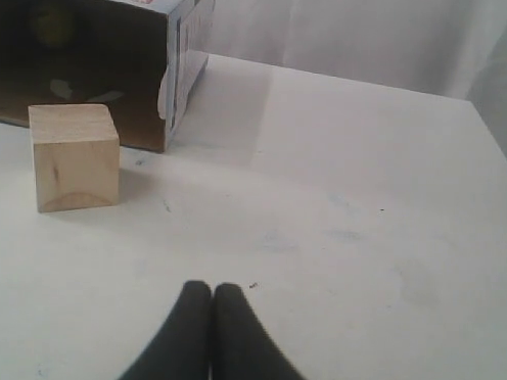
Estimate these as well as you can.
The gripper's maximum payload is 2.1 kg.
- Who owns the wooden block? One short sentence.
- The photo doesn't show who owns the wooden block.
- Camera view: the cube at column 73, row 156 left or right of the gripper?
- Left.
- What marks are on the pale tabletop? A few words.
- Small dark specks and faint smudges
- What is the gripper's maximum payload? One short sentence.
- The gripper's maximum payload is 2.1 kg.
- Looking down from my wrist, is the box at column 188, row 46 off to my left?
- Yes.
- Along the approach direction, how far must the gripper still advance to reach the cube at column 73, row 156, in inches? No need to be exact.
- About 10 in.
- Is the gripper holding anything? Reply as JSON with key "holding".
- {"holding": "no"}
